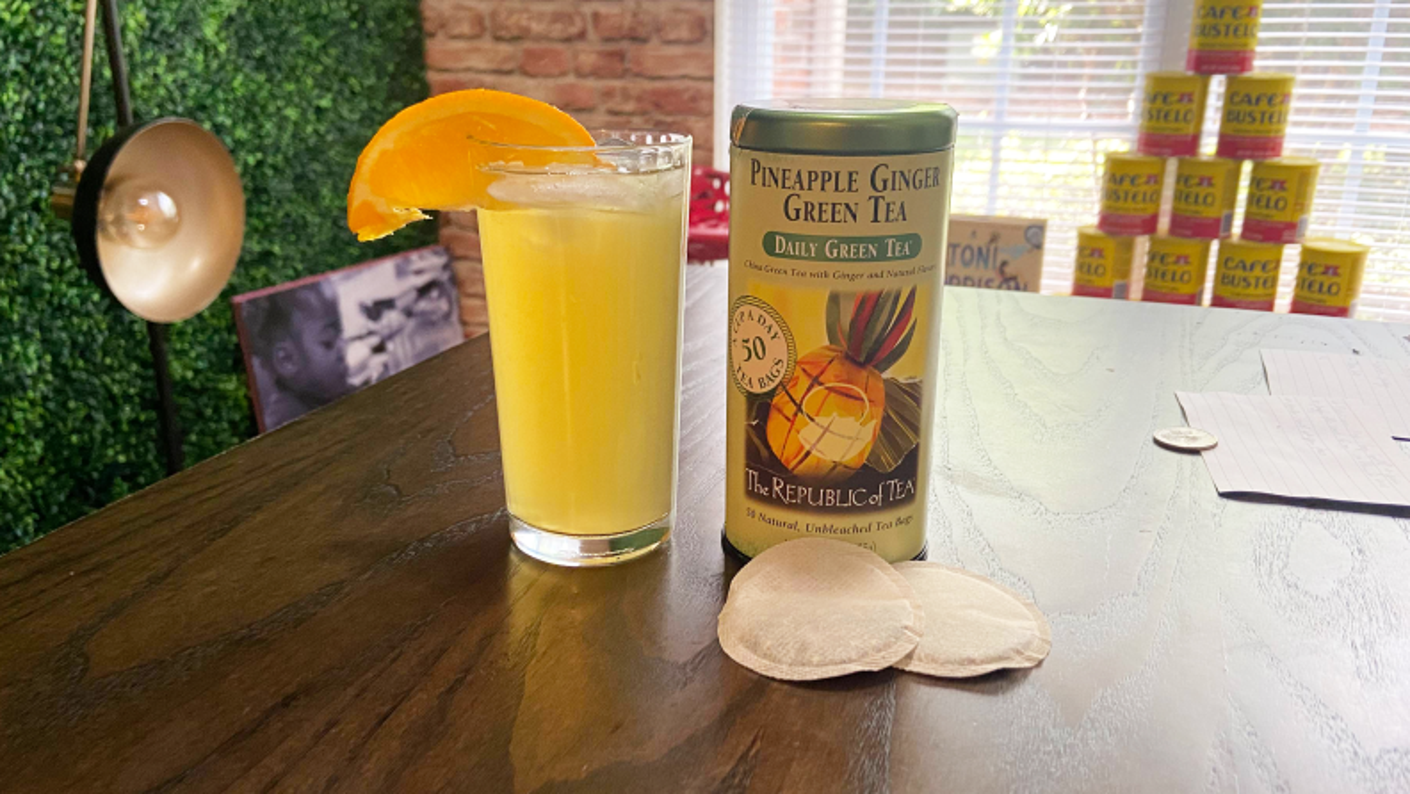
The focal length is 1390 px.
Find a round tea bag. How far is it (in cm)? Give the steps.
Location: (818, 611)
Edge pixels: (720, 615), (919, 609)
Size in the image = √((919 - 720)² + (615 - 609)²) = 199 px
True size ≈ 6.5 cm
Distance from the camera = focal length × true size / size in the image = 1390 × 6.5 / 199 = 45.4 cm
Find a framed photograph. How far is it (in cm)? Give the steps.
Location: (344, 330)
Edge pixels: (246, 372), (454, 283)
Size in the image = √((454 - 246)² + (372 - 283)²) = 226 px
True size ≈ 24.4 cm
Distance from the camera = focal length × true size / size in the image = 1390 × 24.4 / 226 = 150.1 cm
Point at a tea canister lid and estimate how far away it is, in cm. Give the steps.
Location: (844, 127)
Edge pixels: (730, 127), (955, 127)
Size in the image = 955 - 730 = 225 px
True size ≈ 7.3 cm
Distance from the camera = focal length × true size / size in the image = 1390 × 7.3 / 225 = 45.1 cm
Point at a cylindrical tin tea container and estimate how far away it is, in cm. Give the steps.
Location: (835, 321)
Edge pixels: (825, 534), (846, 100)
Size in the image = √((846 - 825)² + (534 - 100)²) = 435 px
True size ≈ 14.7 cm
Distance from the camera = focal length × true size / size in the image = 1390 × 14.7 / 435 = 47.0 cm
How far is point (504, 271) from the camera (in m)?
0.500
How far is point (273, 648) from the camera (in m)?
0.453
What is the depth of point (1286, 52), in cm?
180.2
